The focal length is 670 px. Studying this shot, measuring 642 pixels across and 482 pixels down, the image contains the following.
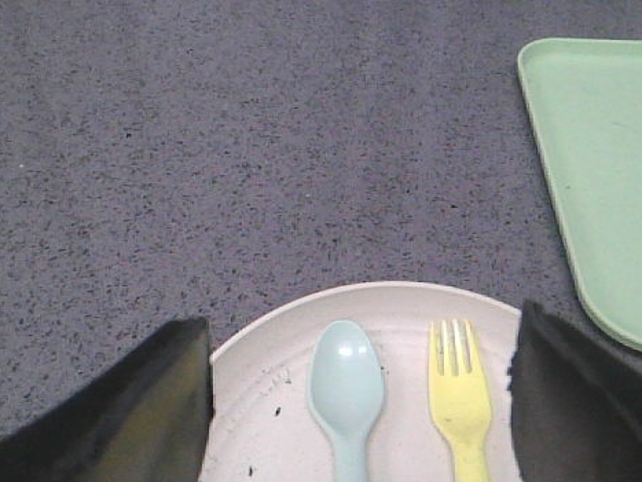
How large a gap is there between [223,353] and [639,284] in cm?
21.1

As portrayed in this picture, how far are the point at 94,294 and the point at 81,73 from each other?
195mm

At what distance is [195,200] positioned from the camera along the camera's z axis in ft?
1.259

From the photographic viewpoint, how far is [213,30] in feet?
1.660

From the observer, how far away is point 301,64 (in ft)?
1.566

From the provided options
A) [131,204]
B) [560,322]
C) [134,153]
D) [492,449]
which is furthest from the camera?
[134,153]

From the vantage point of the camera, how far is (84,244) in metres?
0.362

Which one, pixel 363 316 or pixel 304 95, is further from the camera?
pixel 304 95

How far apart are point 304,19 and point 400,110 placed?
0.437 feet

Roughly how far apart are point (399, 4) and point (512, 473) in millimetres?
384

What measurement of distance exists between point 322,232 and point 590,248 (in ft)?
0.473

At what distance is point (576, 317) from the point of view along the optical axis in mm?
328

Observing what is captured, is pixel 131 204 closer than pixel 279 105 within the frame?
Yes

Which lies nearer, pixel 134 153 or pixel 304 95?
pixel 134 153

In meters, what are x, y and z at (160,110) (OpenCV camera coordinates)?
(-0.104, -0.084, 0.439)

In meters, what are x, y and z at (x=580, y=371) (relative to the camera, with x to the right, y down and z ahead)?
(0.036, 0.018, 0.092)

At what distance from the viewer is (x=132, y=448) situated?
85 millimetres

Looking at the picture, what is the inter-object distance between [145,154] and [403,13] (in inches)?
9.62

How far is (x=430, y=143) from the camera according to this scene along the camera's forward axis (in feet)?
1.369

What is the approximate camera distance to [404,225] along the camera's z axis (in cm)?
37.1

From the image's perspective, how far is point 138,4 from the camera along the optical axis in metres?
0.530

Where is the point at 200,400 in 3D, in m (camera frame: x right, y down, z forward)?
(-0.019, 0.025, 0.110)

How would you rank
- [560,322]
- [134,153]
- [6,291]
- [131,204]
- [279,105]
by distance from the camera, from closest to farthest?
[560,322]
[6,291]
[131,204]
[134,153]
[279,105]
